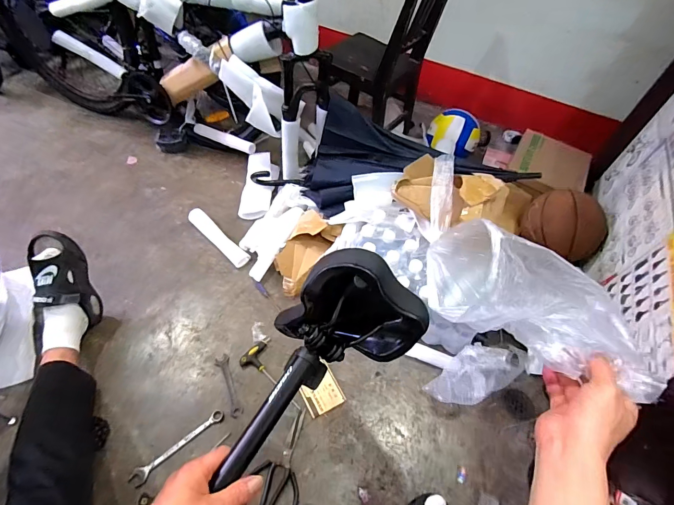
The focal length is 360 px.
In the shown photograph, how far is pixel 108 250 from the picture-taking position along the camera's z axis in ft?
3.700

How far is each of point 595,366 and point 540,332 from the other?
6.3 cm

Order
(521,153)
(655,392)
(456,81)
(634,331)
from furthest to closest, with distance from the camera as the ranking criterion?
(456,81)
(521,153)
(634,331)
(655,392)

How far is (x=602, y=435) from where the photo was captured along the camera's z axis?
0.349m

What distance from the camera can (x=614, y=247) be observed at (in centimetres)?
104.0

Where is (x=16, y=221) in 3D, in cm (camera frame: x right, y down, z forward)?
(-99.6, -9.8, 112.9)

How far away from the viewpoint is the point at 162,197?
127.6 cm

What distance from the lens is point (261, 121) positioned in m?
1.134

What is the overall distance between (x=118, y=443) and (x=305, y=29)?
3.610 ft

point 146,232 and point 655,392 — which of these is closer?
point 655,392

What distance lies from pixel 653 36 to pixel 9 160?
7.282 feet

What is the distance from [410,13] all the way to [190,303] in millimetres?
1043

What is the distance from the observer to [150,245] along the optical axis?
1.155 metres

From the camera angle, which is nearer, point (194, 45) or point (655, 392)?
point (655, 392)

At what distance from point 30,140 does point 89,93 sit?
0.982ft

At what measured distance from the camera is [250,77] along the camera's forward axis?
1083mm

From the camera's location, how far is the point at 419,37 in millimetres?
1293

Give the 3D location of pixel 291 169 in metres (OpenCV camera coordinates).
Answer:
(-0.153, -0.277, 1.211)

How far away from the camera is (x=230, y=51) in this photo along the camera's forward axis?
1.080 metres

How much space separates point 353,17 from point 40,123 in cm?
136.6

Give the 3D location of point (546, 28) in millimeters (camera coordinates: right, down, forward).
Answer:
(787, -845, 1371)

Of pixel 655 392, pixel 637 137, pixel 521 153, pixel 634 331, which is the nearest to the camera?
pixel 655 392
